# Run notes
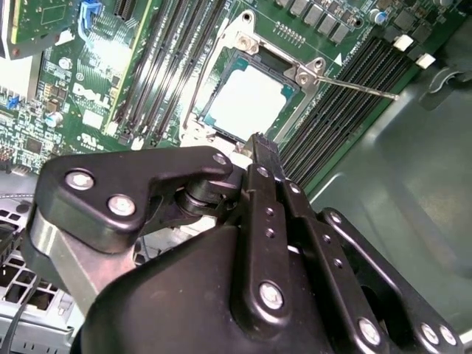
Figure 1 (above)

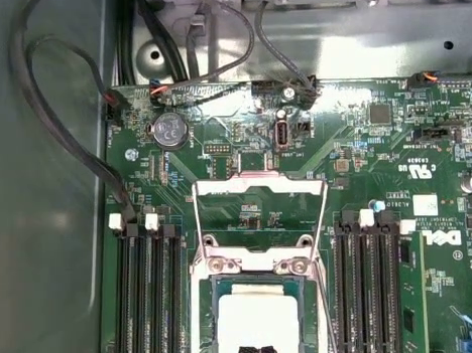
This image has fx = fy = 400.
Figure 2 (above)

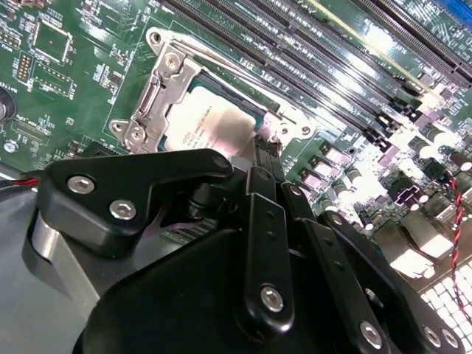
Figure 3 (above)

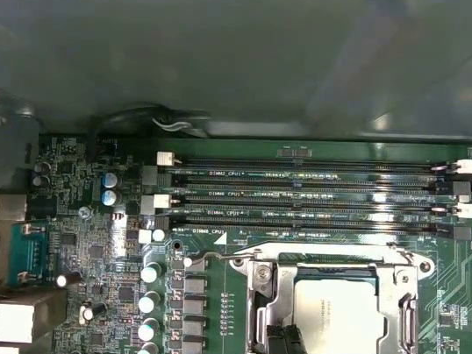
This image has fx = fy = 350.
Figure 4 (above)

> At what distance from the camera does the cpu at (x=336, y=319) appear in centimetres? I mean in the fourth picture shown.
Approx. 16.6 cm.
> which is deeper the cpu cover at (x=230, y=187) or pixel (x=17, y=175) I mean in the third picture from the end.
The cpu cover at (x=230, y=187).
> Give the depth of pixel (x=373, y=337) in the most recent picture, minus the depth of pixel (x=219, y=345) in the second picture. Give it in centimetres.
-4.9 cm.
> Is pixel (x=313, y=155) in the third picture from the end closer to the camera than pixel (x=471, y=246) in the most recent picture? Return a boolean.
False
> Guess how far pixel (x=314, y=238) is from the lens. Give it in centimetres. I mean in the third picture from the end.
Approx. 22.4 cm.
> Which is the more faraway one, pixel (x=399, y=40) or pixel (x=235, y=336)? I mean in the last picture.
Pixel (x=235, y=336).
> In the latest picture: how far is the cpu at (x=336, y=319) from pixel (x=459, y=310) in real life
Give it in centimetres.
Approx. 6.3 cm.
